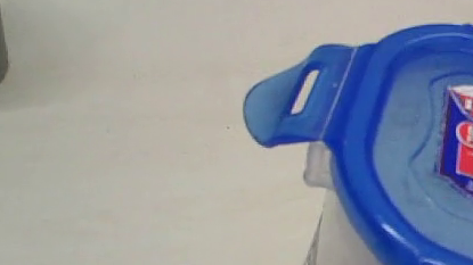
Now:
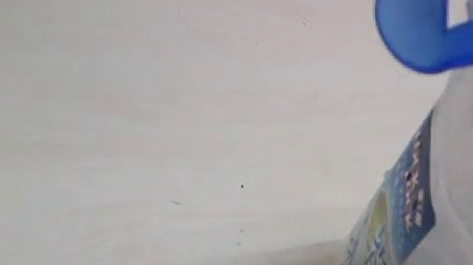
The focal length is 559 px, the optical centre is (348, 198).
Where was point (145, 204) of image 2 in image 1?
out of view
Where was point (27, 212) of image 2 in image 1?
out of view
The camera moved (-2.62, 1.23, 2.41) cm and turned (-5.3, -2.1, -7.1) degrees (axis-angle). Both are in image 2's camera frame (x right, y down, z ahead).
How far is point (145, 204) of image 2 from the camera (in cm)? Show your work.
Match in image 1: out of view, so can't triangulate
Depth ≈ 25.0 cm
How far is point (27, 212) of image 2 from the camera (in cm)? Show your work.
Match in image 1: out of view, so can't triangulate
Depth ≈ 23.5 cm
